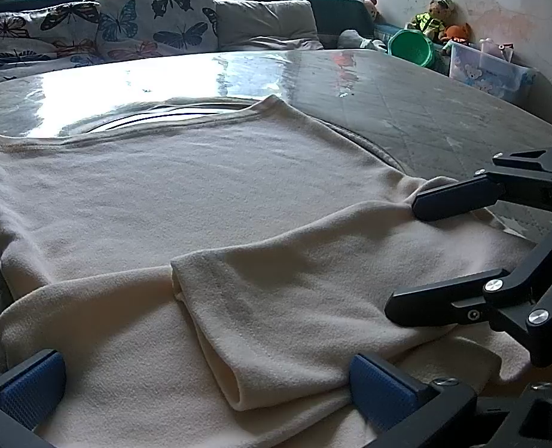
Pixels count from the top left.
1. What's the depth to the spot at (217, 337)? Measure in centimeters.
15.5 centimeters
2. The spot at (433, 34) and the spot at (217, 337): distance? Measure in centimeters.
261.0 centimeters
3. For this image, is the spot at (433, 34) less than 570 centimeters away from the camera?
yes
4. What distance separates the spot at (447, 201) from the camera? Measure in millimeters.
262 millimeters
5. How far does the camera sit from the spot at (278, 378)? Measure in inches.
5.7 inches
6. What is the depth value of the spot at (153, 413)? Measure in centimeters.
13.3 centimeters
